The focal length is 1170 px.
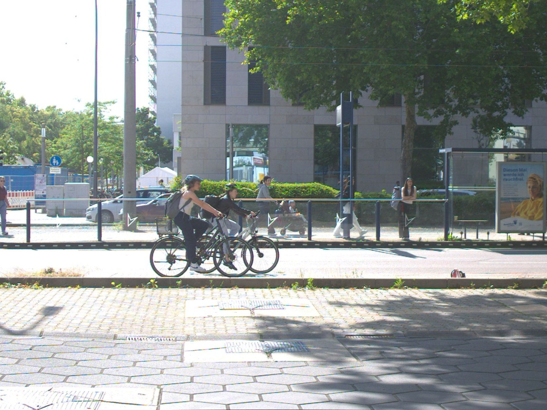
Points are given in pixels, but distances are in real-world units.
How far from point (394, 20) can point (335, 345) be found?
1582 inches

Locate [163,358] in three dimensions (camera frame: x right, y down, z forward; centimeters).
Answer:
(-100, 140, 1073)

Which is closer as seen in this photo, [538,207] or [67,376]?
[67,376]

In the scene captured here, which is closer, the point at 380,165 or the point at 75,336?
the point at 75,336

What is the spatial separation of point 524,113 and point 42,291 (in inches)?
2155

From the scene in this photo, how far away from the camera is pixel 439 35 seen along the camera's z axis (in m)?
52.8

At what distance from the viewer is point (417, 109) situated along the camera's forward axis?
180 feet

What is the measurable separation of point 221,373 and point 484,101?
158 ft

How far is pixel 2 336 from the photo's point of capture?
463 inches

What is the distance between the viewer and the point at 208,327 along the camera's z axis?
12.8 meters

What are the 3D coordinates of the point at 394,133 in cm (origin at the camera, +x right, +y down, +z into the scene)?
(686, -407, 6670)

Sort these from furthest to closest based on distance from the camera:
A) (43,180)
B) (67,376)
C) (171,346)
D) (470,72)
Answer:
1. (43,180)
2. (470,72)
3. (171,346)
4. (67,376)

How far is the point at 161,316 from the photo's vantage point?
13504 mm

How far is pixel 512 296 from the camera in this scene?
15.6 meters

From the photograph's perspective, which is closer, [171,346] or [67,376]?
[67,376]

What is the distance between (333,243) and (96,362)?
65.2 ft

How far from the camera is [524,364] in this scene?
1030cm

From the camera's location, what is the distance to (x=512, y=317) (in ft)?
44.4

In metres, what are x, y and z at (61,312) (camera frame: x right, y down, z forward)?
(-2.45, 1.24, 13.49)

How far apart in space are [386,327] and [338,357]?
7.10 feet

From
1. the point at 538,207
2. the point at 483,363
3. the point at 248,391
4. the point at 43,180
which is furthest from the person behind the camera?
the point at 43,180

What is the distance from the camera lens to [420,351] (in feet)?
36.8

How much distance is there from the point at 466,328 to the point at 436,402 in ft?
14.3
